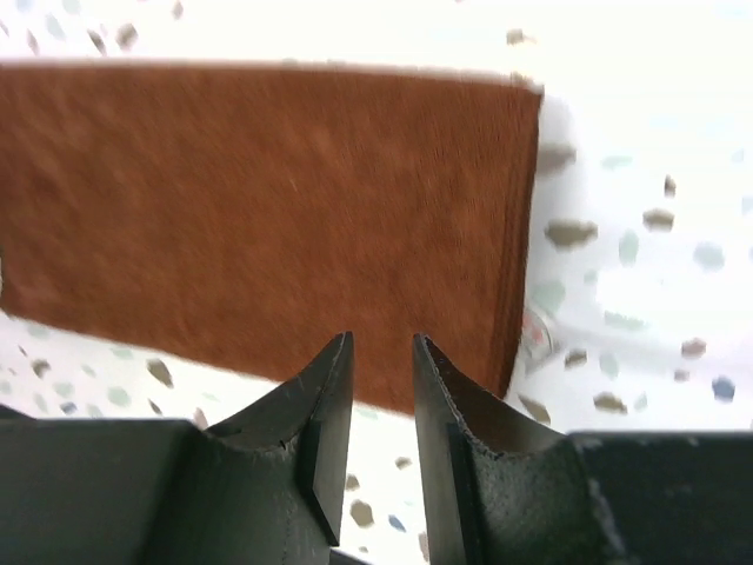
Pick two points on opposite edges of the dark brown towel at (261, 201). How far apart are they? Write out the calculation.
True size ~ 14.7 cm
Edge pixels: (250, 372), (271, 67)
Apparent size = sqrt((271 - 250)**2 + (372 - 67)**2) = 306 px
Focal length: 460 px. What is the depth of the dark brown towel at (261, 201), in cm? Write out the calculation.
Distance = focal length * true size / apparent size = 460 * 14.7 / 306 = 22.1 cm
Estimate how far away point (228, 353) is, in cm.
24.5
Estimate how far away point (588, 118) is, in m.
0.169
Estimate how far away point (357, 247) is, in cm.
20.0
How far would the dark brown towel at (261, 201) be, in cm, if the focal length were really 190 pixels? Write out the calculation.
Distance = focal length * true size / apparent size = 190 * 14.7 / 306 = 9.1 cm
